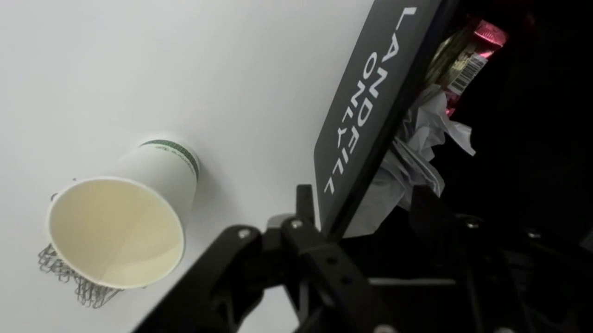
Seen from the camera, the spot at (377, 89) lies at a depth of 16.5 centimetres.
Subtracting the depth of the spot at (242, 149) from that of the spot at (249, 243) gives -19.3 centimetres.
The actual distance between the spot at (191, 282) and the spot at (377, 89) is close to 12.1 centimetres.
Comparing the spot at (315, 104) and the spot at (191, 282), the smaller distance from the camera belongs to the spot at (191, 282).
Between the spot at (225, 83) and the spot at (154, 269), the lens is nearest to the spot at (154, 269).
